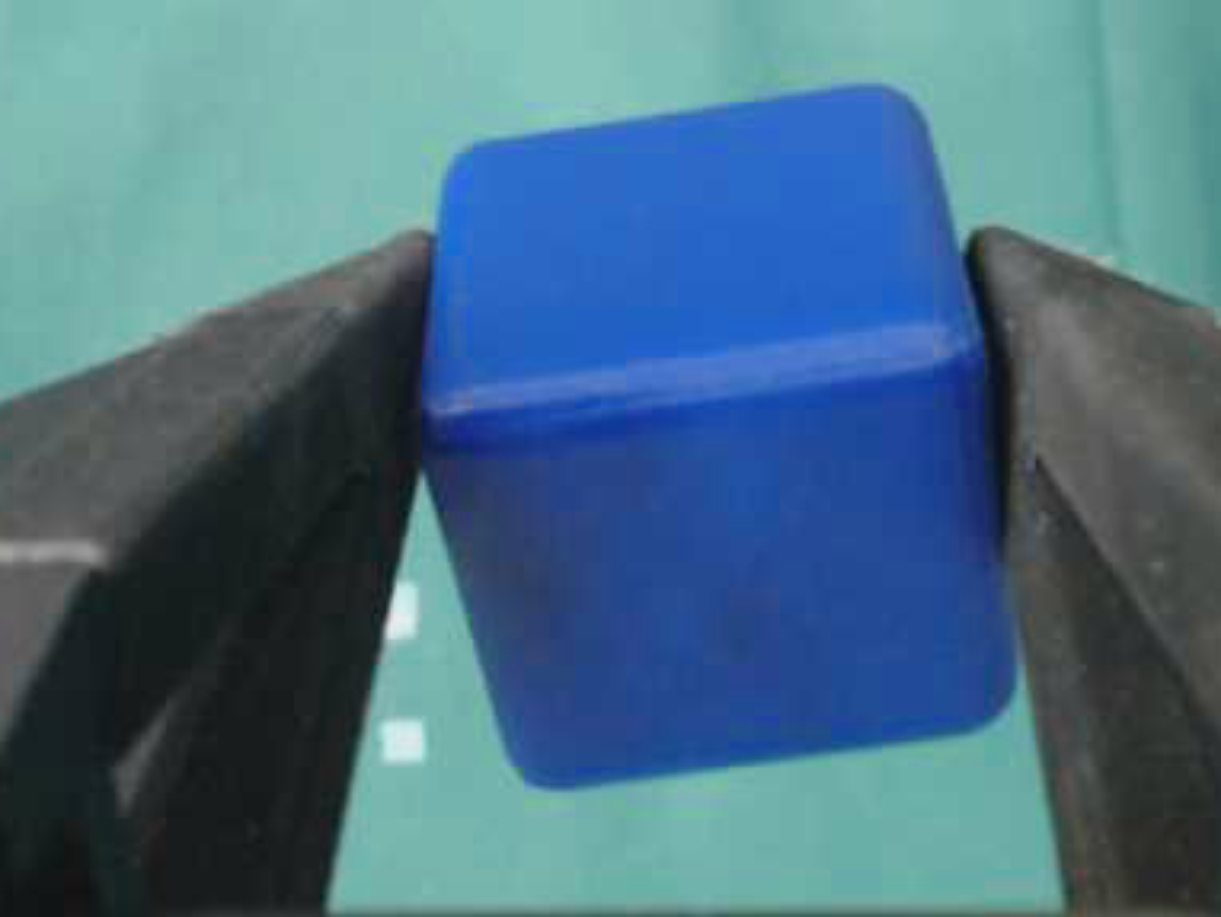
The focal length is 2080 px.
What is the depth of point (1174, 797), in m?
0.12
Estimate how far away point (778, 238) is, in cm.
14.7
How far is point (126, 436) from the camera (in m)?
0.10
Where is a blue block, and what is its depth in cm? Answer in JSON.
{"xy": [711, 455], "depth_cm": 14.0}
